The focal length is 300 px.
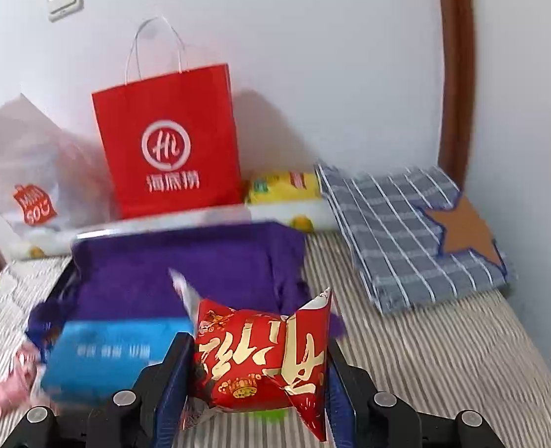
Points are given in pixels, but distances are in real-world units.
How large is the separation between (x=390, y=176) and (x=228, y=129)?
30.4cm

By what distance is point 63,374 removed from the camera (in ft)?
0.644

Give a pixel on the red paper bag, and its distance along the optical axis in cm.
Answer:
[170,150], 46.3 cm

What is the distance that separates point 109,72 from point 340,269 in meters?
0.566

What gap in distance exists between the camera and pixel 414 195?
503 mm

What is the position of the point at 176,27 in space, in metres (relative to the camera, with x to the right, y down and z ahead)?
(-0.177, -0.383, 0.469)

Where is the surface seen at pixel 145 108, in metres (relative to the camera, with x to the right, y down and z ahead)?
(-0.199, -0.188, 0.423)

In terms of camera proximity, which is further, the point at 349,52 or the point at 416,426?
the point at 349,52

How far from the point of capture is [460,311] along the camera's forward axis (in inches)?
13.01

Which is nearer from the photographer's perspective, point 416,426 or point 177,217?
point 416,426

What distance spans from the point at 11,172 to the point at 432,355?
68.5 centimetres

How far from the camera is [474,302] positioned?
1.120ft

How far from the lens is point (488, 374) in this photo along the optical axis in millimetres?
242

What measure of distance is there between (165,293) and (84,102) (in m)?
0.455

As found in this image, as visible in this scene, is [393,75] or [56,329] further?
[393,75]

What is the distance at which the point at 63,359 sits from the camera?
211mm

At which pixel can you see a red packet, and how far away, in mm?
[261, 362], 88 mm

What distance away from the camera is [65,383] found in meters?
0.190

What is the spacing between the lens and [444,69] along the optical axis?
530 millimetres
